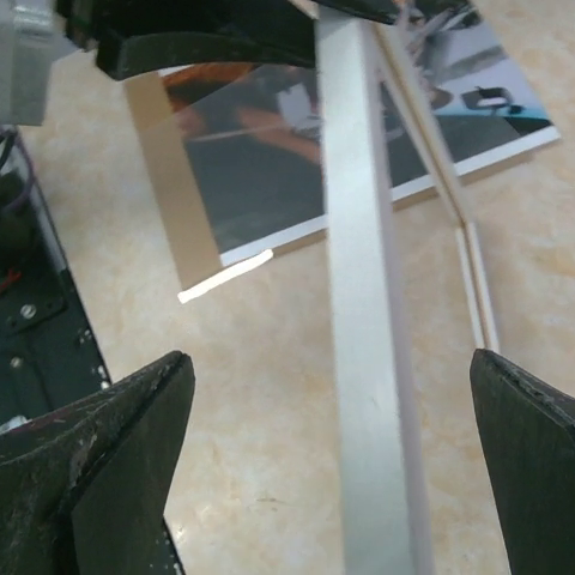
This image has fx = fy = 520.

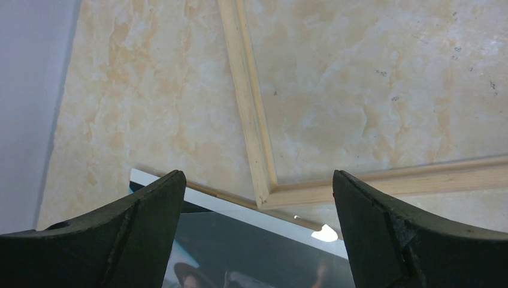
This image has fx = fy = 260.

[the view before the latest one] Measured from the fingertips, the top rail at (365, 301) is 0.04 meters away.
